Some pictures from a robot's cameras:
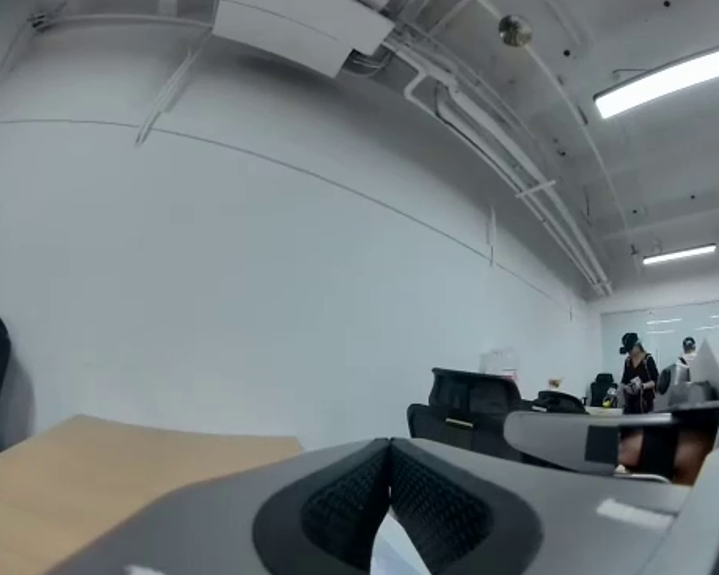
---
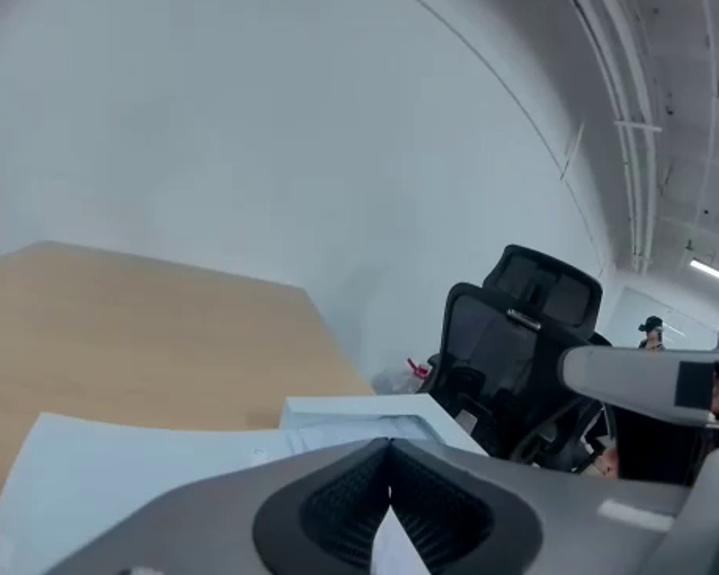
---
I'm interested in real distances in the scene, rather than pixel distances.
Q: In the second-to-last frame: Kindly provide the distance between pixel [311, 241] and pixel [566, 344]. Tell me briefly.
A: ~3.80 m
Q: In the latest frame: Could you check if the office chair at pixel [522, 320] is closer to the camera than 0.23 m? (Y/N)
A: N.
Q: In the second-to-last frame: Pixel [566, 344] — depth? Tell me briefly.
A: Somewhere near 2.71 m.
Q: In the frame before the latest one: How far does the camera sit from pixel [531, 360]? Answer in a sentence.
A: That's 2.07 m.
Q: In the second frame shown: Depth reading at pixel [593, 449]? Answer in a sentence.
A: Pixel [593, 449] sits about 0.65 m away.
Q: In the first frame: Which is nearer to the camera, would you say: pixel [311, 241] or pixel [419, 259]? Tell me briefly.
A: Pixel [311, 241].
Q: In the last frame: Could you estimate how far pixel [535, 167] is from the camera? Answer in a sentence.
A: Pixel [535, 167] sits about 1.25 m away.
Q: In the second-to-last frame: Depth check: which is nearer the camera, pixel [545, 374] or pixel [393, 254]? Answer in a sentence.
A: I'd say pixel [393, 254].
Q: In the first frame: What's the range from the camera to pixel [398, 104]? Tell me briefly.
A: 1.82 m from the camera.
